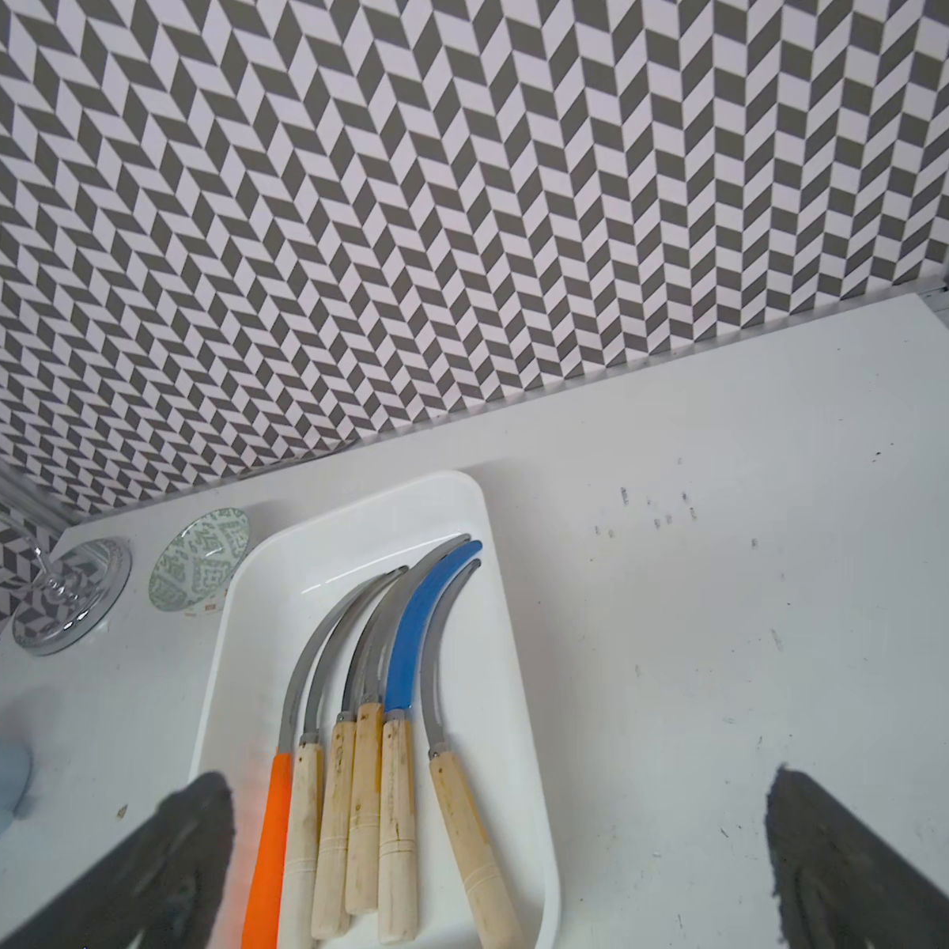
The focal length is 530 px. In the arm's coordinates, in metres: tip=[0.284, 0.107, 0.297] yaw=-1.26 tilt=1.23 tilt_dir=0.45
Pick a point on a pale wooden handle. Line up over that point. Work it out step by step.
Pale wooden handle: pixel (488, 894)
Going straight down, the gripper lands at: (647, 942)
Gap right in the picture: about -0.085 m
Gap up in the picture: about 0.020 m
Picture right, in the arm's axes = (cos(yaw), sin(yaw)) = (cos(-1.26), sin(-1.26)) = (0.306, -0.952)
Picture up, in the arm's axes = (-sin(yaw), cos(yaw)) = (0.952, 0.306)
Move = gap right * picture right + gap up * picture up = -0.085 * (0.306, -0.952) + 0.020 * (0.952, 0.306) = (-0.007, 0.087) m
Target = tip + move = (0.284, 0.107) + (-0.007, 0.087) = (0.277, 0.194) m
Length of the move = sqrt((-0.007)^2 + 0.087^2) = 0.087 m
Lined up to begin with (within 0.02 m)? 0.087 >= 0.02, so no
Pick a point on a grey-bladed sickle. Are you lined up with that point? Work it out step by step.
Grey-bladed sickle: pixel (461, 578)
Going straight down, the gripper lands at: (647, 942)
Gap right in the picture: about -0.111 m
Gap up in the picture: about 0.245 m
Picture right, in the arm's axes = (cos(yaw), sin(yaw)) = (cos(-1.26), sin(-1.26)) = (0.306, -0.952)
Picture up, in the arm's axes = (-sin(yaw), cos(yaw)) = (0.952, 0.306)
Move = gap right * picture right + gap up * picture up = -0.111 * (0.306, -0.952) + 0.245 * (0.952, 0.306) = (0.199, 0.181) m
Target = tip + move = (0.284, 0.107) + (0.199, 0.181) = (0.483, 0.288) m
Length of the move = sqrt(0.199^2 + 0.181^2) = 0.269 m
Lined up (within 0.02 m)? 0.269 >= 0.02, so no
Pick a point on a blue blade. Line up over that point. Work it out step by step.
Blue blade: pixel (419, 607)
Going straight down, the gripper lands at: (647, 942)
Gap right in the picture: about -0.150 m
Gap up in the picture: about 0.220 m
Picture right, in the arm's axes = (cos(yaw), sin(yaw)) = (cos(-1.26), sin(-1.26)) = (0.306, -0.952)
Picture up, in the arm's axes = (-sin(yaw), cos(yaw)) = (0.952, 0.306)
Move = gap right * picture right + gap up * picture up = -0.150 * (0.306, -0.952) + 0.220 * (0.952, 0.306) = (0.164, 0.210) m
Target = tip + move = (0.284, 0.107) + (0.164, 0.210) = (0.448, 0.317) m
Length of the move = sqrt(0.164^2 + 0.210^2) = 0.266 m
Lined up to begin with (within 0.02 m)? 0.266 >= 0.02, so no
